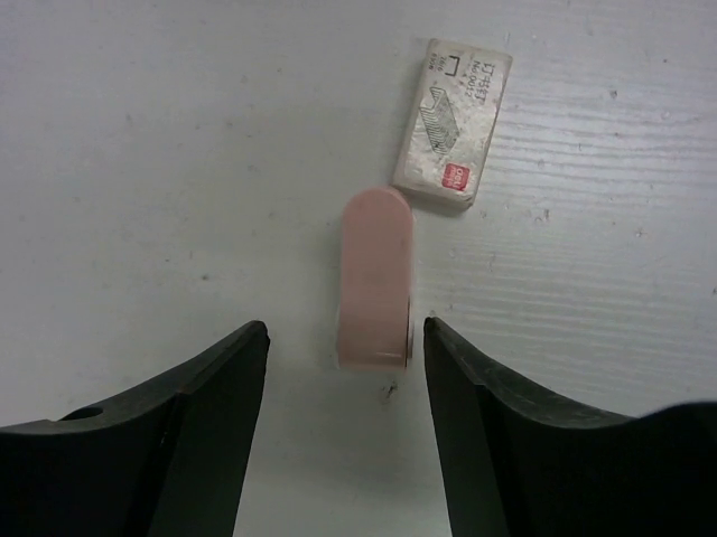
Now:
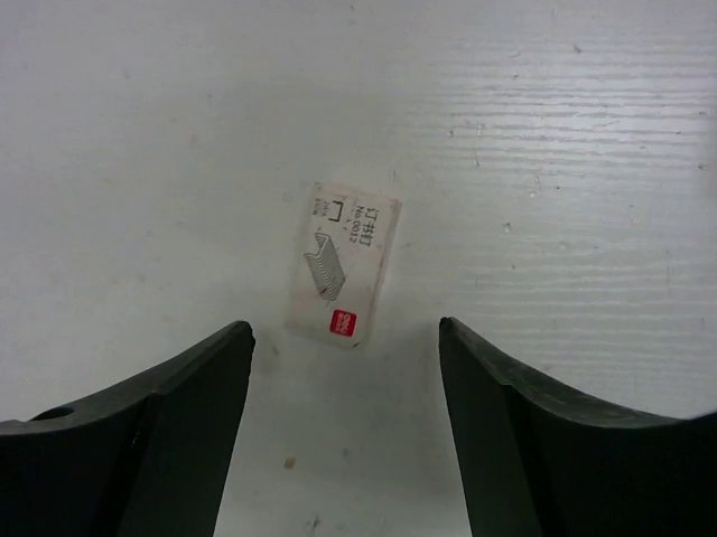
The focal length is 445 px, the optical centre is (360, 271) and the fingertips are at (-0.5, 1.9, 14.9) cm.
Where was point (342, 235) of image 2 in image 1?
[458, 89]
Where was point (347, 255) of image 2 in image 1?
[462, 109]
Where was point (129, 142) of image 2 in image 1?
out of view
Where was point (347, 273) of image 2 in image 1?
[462, 127]
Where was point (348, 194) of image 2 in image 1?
[465, 49]
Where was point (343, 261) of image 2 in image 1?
[458, 115]
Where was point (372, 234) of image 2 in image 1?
[488, 89]
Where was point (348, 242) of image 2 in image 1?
[464, 96]
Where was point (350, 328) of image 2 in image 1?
[462, 182]
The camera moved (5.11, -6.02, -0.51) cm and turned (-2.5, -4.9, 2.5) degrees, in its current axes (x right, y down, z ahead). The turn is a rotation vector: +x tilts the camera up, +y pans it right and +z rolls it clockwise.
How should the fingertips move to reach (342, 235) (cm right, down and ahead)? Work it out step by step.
Same point in image 1: (458, 89)
Lens distortion: small
With the camera's turn undone = (458, 89) rotated by (2.5, 4.9, -2.5) degrees = (492, 56)
Parallax in y = 56 - 235 = -179 px
Pixels from centre = 56 - 271 = -215 px
Depth = (focal length * move down - pixels from centre * move ahead) / parallax = (445 * (-6.02) - (-215) * (-0.51)) / (-179) = (-2678.9 - 109.65) / (-179) = -2788.55 / (-179) = 15.6 cm
Right of the camera = (x - centre x) * depth / focal length = (342 - 360) * 15.6 / 445 = -0.6 cm
Down from the camera = (y - centre y) * depth / focal length = (235 - 271) * 15.6 / 445 = -1.3 cm
Offset = (right, down, depth) - fingertips = (-0.6, -1.3, 15.6) - (-0.5, 1.9, 14.9) = (-0.1, -3.2, 0.7) cm
Between the fingers? no
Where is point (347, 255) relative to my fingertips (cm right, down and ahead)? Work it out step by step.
Same point in image 1: (462, 109)
Lens distortion: small
With the camera's turn undone = (462, 109) rotated by (2.5, 4.9, -2.5) degrees = (497, 77)
Parallax in y = 77 - 255 = -178 px
Pixels from centre = 77 - 271 = -194 px
Depth = (focal length * move down - pixels from centre * move ahead) / parallax = (445 * (-6.02) - (-194) * (-0.51)) / (-178) = (-2678.9 - 98.94) / (-178) = -2777.84 / (-178) = 15.6 cm
Right of the camera = (x - centre x) * depth / focal length = (347 - 360) * 15.6 / 445 = -0.5 cm
Down from the camera = (y - centre y) * depth / focal length = (255 - 271) * 15.6 / 445 = -0.6 cm
Offset = (right, down, depth) - fingertips = (-0.5, -0.6, 15.6) - (-0.5, 1.9, 14.9) = (0.0, -2.5, 0.7) cm
Between the fingers? no
